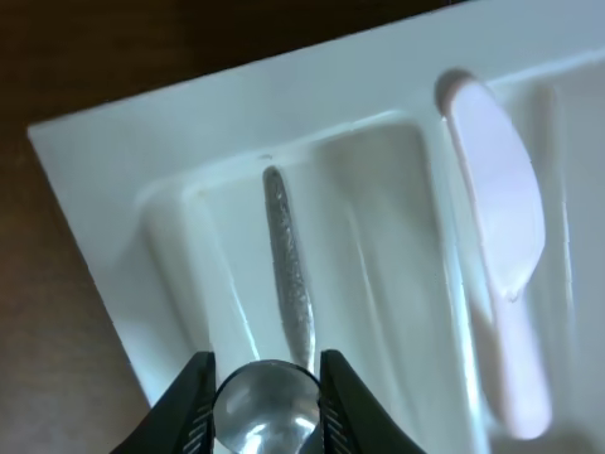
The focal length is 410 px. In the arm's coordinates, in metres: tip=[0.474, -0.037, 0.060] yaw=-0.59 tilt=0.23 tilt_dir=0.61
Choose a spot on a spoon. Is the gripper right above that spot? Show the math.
Spoon: at (289, 290)
Going straight down, the gripper lands at: (267, 372)
Gap right in the picture ≈ 0.013 m
Gap up in the picture ≈ -0.007 m (measured in the arm's xy plane; from this camera angle, the point appears above the landing spot)
Picture right, in the arm's axes = (cos(yaw), sin(yaw)) = (cos(-0.59), sin(-0.59)) = (0.831, -0.556)
Picture up, in the arm's axes = (-sin(yaw), cos(yaw)) = (0.556, 0.831)
Move = gap right * picture right + gap up * picture up = 0.013 * (0.831, -0.556) + (-0.007) * (0.556, 0.831) = (0.007, -0.013) m
Goal = tip + move = (0.474, -0.037) + (0.007, -0.013) = (0.481, -0.050) m
Length of the move = sqrt(0.007^2 + (-0.013)^2) = 0.015 m
Lined up (within 0.02 m)? 0.015 < 0.02, so yes
